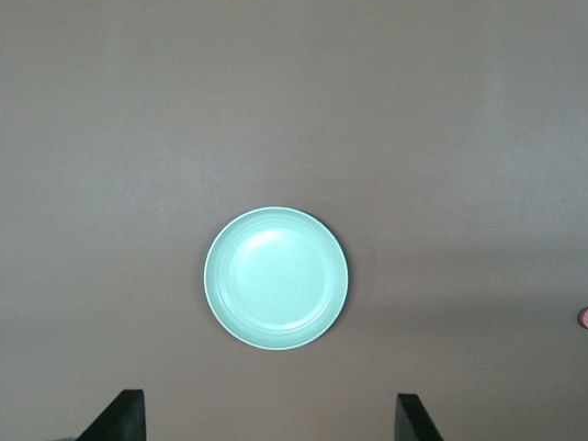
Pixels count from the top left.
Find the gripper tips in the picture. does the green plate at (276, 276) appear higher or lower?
In the picture, the green plate at (276, 276) appears higher than the gripper tips.
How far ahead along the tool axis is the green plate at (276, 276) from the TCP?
Looks like 0.442 meters.
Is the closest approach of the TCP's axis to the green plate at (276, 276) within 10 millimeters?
no
